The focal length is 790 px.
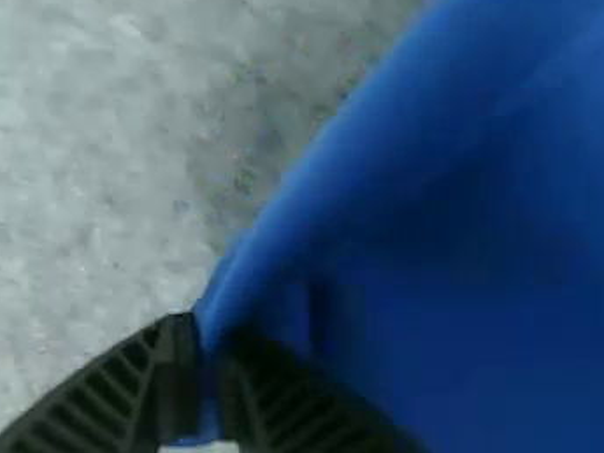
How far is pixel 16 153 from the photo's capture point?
195 millimetres

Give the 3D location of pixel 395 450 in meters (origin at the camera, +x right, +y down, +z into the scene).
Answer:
(0.011, 0.028, 0.100)

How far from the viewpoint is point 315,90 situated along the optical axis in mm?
174

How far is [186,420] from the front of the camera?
0.398 ft

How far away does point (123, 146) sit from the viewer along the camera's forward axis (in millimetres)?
187

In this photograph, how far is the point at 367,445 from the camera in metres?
0.101

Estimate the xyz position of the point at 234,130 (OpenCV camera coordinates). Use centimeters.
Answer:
(-1.5, -2.2, 17.9)

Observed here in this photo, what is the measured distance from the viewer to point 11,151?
0.196 metres

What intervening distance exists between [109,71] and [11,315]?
2.57 inches

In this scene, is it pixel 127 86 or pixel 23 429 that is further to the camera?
pixel 127 86

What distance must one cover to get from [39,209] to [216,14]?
0.065 m

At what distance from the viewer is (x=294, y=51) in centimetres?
17.6

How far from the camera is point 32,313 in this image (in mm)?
192

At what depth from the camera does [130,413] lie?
0.106m

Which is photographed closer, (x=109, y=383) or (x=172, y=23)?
(x=109, y=383)

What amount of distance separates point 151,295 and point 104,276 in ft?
0.044

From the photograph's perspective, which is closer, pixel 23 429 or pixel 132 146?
pixel 23 429

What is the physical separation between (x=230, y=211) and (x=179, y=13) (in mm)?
49

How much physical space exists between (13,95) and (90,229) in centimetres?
4.1

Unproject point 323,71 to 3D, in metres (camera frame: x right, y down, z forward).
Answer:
(0.005, -0.034, 0.173)

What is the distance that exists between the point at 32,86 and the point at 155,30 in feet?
0.118
